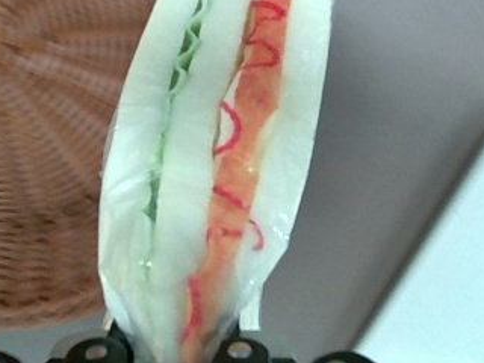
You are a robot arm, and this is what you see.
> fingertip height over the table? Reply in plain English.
The drop is 16cm.
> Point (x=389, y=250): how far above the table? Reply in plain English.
Its height is 0cm.
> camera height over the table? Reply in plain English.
The camera is at 30cm.
